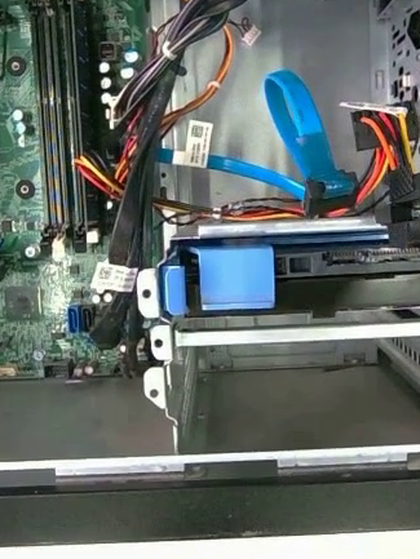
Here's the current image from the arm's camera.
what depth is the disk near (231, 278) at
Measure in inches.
7.1 inches
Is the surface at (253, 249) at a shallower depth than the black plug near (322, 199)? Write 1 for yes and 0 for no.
1
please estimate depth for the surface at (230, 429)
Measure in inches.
9.7 inches
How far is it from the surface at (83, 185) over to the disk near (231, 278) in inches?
5.8 inches
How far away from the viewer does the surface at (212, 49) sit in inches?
12.1 inches
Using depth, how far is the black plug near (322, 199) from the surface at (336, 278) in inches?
2.2 inches
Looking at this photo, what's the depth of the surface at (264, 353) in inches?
13.3 inches
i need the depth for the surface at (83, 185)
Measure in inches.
11.5 inches
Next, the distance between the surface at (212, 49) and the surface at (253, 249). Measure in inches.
7.2 inches
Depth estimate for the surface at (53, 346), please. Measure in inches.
12.9 inches
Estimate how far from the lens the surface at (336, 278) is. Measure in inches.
7.3 inches
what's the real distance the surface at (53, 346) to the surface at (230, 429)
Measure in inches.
5.5 inches
